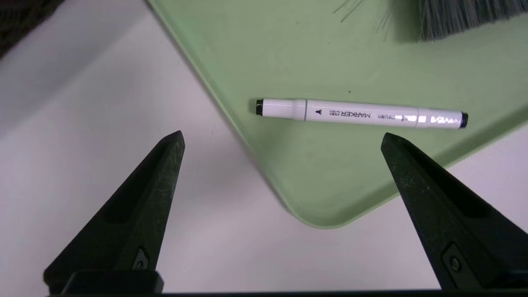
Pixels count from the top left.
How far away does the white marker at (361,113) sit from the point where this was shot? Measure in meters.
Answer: 0.190 meters.
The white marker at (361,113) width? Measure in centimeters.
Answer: 1.5 centimeters.
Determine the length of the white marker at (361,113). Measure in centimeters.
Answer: 15.1 centimeters.
